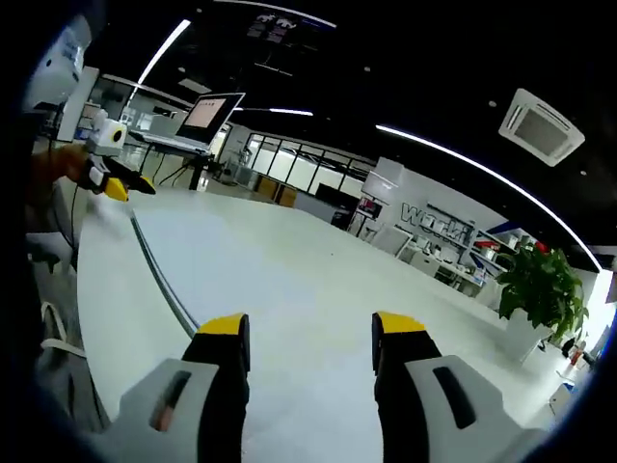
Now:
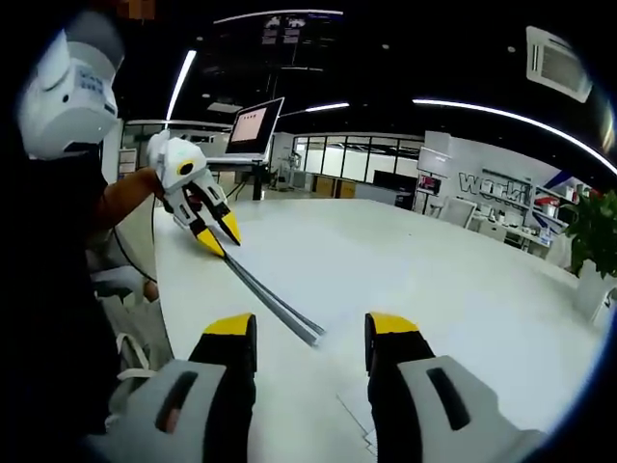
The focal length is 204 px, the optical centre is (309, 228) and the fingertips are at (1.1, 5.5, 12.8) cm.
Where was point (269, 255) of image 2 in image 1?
[183, 250]
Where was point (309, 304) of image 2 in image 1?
[204, 306]
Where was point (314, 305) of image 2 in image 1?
[209, 308]
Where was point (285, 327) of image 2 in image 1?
[179, 324]
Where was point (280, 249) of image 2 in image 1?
[195, 245]
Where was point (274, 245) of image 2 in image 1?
[191, 240]
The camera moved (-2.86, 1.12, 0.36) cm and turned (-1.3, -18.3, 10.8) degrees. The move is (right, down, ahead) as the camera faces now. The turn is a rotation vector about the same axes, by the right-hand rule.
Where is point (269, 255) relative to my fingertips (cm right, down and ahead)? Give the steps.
Match in image 1: (183, 250)
Lens distortion: too large to triangulate
Estimated depth ~ 27.8 cm
Right of the camera = (x - centre x) * depth / focal length = (269 - 309) * 27.8 / 204 = -5.5 cm
Down from the camera = (y - centre y) * depth / focal length = (255 - 228) * 27.8 / 204 = 3.7 cm
From the fingertips = (right, down, depth) - fingertips = (-5.5, 3.7, 27.8) - (1.1, 5.5, 12.8) = (-6.6, -1.8, 15.0) cm
If I closed now, would that point be between the fingertips? no
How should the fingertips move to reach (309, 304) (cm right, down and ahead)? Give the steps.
Match in image 1: (204, 306)
Lens distortion: too large to triangulate
Estimated depth ~ 18.7 cm
Right of the camera ~ 0.1 cm
Down from the camera ~ 7.3 cm
From the fingertips = (right, down, depth) - fingertips = (0.1, 7.3, 18.7) - (1.1, 5.5, 12.8) = (-1.0, 1.8, 5.9) cm
If I closed now, would that point be between the fingertips? no
